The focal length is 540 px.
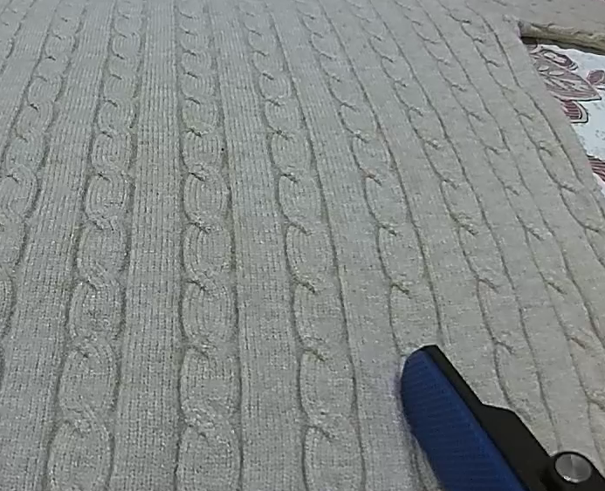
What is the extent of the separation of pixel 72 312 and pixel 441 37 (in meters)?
0.203

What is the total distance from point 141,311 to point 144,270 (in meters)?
0.012

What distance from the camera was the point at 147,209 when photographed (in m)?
0.141

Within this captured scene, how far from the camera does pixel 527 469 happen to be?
7.6 cm

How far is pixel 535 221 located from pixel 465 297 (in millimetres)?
44

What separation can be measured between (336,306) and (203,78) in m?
0.103

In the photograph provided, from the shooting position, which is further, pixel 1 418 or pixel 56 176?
pixel 56 176

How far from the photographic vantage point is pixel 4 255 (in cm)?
12.2

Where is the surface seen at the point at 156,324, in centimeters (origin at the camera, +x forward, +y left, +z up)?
(11.9, 3.3, -1.8)

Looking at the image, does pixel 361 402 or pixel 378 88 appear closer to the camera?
pixel 361 402

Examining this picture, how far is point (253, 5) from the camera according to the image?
0.237 meters

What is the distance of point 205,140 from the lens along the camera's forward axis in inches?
6.42

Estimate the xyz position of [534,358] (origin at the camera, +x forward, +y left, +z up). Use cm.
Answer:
(12.9, -6.2, -3.0)

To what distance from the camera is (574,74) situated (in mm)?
253

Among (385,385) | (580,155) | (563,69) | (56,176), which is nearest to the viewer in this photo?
(385,385)

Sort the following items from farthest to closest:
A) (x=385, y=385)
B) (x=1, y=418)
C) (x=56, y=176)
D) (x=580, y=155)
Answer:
(x=580, y=155), (x=56, y=176), (x=385, y=385), (x=1, y=418)

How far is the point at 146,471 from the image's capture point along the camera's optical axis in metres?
0.097

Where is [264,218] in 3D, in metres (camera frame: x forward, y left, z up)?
(0.146, 0.010, 0.007)

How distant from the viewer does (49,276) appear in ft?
0.400

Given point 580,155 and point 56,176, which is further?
point 580,155

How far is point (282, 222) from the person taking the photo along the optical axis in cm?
14.6

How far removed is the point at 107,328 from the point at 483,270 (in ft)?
0.328

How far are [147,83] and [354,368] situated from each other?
124 millimetres
